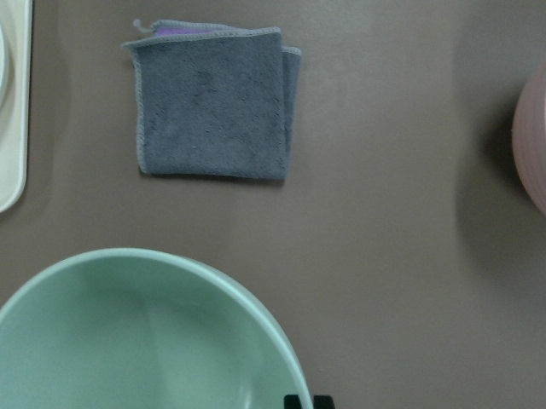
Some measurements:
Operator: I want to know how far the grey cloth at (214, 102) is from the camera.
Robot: 31.7 cm
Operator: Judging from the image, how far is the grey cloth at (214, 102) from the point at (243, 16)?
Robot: 8.1 cm
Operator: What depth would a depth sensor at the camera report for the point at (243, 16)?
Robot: 33.2 cm
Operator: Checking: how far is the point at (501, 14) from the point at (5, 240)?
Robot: 45.7 cm
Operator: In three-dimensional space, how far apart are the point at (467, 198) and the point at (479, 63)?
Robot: 11.3 cm
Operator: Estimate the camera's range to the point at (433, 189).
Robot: 32.7 cm
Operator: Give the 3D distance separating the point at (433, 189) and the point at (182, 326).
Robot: 23.0 cm
